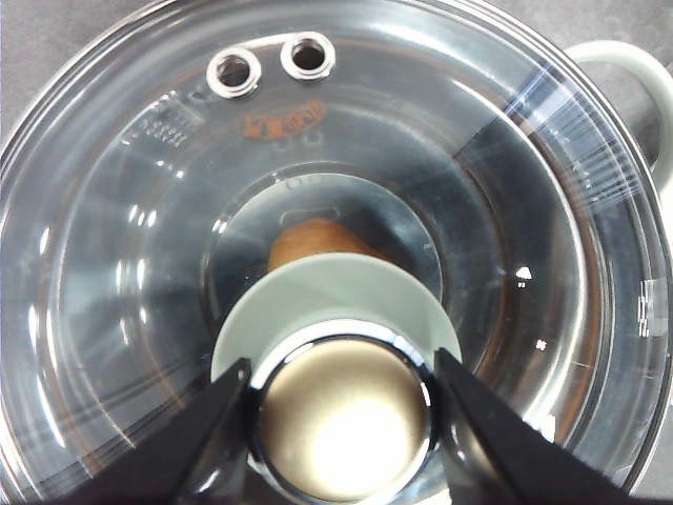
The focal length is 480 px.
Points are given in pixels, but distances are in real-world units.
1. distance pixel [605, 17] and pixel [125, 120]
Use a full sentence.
The actual distance between pixel [605, 17] and pixel [125, 120] is close to 28.6 cm.
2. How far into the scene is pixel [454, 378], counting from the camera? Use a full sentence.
Along the camera's viewing axis, pixel [454, 378] is 11.1 cm out.
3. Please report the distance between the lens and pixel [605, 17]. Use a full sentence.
From where the picture was taken, pixel [605, 17] is about 29.5 cm away.
